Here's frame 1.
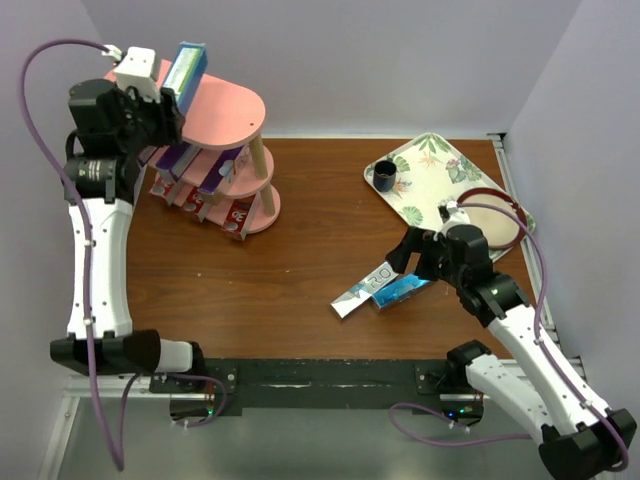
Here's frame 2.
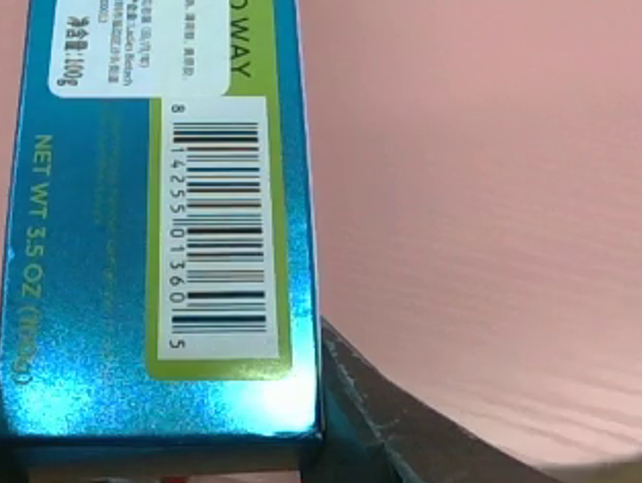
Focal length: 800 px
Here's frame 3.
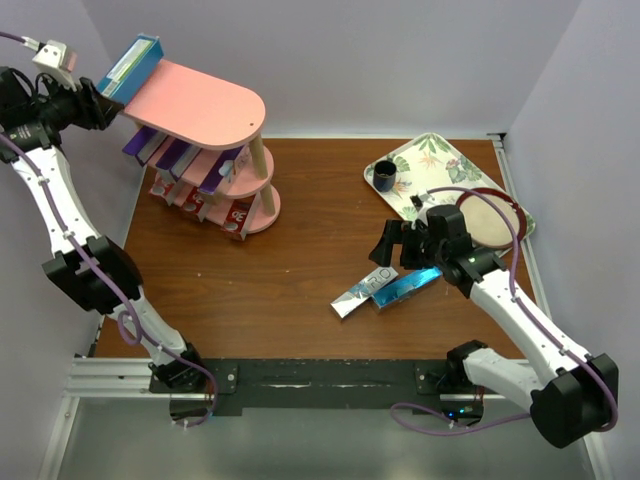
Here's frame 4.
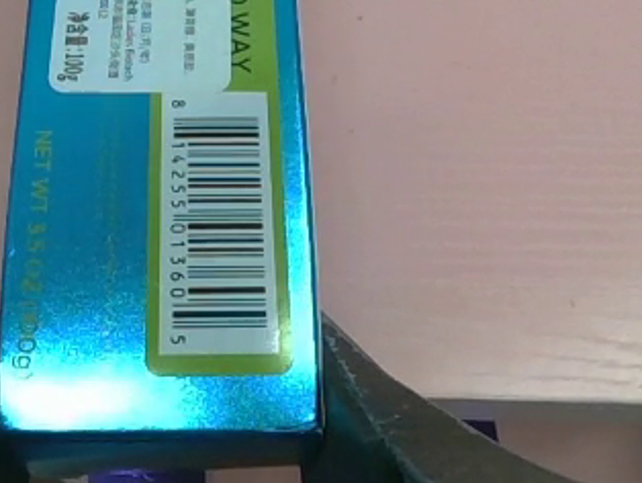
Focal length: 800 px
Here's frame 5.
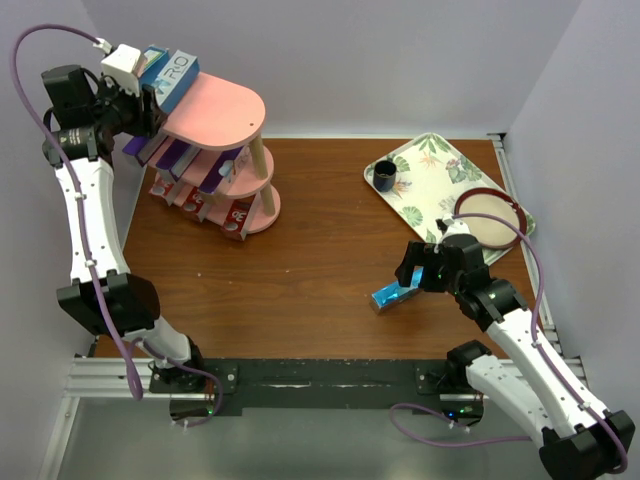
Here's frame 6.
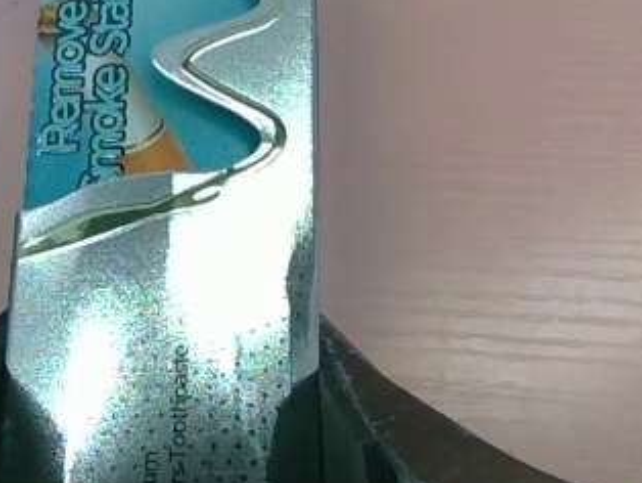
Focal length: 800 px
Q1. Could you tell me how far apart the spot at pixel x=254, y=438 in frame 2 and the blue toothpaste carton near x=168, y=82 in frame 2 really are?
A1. Around 6 cm.

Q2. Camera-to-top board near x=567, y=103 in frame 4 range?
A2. Looks like 21 cm.

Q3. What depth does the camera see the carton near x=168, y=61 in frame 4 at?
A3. Roughly 13 cm.

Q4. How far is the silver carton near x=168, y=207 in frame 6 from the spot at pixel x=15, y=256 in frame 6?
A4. Estimated: 2 cm.

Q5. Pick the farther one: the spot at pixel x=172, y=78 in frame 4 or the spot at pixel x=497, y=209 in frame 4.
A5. The spot at pixel x=497, y=209 in frame 4, I'd say.

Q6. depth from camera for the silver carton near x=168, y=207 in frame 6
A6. It's 11 cm away.

